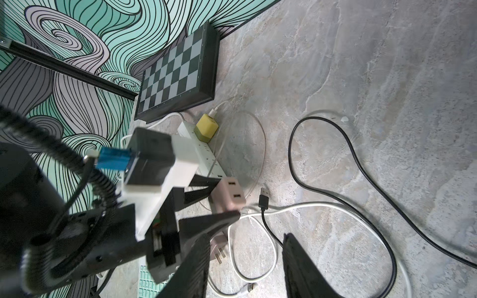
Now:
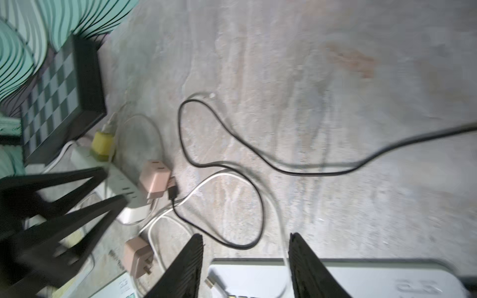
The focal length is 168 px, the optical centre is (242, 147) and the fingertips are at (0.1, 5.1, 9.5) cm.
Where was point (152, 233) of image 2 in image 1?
[229, 225]
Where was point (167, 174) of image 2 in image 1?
[262, 178]
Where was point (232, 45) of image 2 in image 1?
[391, 72]
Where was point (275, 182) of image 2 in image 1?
[413, 250]
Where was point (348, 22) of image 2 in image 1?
out of view
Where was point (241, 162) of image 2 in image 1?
[366, 205]
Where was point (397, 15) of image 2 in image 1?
out of view
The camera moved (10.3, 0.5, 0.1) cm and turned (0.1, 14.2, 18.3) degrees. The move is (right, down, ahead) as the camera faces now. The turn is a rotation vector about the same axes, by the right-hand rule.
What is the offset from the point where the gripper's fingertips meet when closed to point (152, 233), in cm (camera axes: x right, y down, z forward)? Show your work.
Same point in image 1: (229, 225)
Lens distortion: small
Corrected for the turn = (229, 225) rotated by (-0.1, -14.2, -18.3) degrees = (213, 235)
Parallax in x = 213 - 152 = 61 px
Pixels from centre = 213 - 242 = -29 px
Depth = (focal length * move right - pixels from centre * move ahead) / parallax = (168 * 10.3 - (-29) * 0.1) / 61 = (1730.4 - (-2.9)) / 61 = 1733.3 / 61 = 28.4 cm
Right of the camera ≈ -15.4 cm
Down from the camera ≈ 13.6 cm
Offset = (right, down, depth) - fingertips = (-15.4, 13.6, 28.4) - (0.1, 5.1, 9.5) = (-15.5, 8.5, 18.9) cm
Between the fingers? no
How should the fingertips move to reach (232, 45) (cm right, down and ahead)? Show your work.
Same point in image 1: (391, 72)
Lens distortion: small
Corrected for the turn = (391, 72) rotated by (-0.1, -14.2, -18.3) degrees = (305, 52)
Parallax in x = 305 - 232 = 73 px
Pixels from centre = 305 - 242 = 63 px
Depth = (focal length * move right - pixels from centre * move ahead) / parallax = (168 * 10.3 - 63 * 0.1) / 73 = (1730.4 - 6.3) / 73 = 1724.1 / 73 = 23.6 cm
Right of the camera ≈ -1.5 cm
Down from the camera ≈ -13.4 cm
Offset = (right, down, depth) - fingertips = (-1.5, -13.4, 23.6) - (0.1, 5.1, 9.5) = (-1.6, -18.5, 14.1) cm
Between the fingers? no
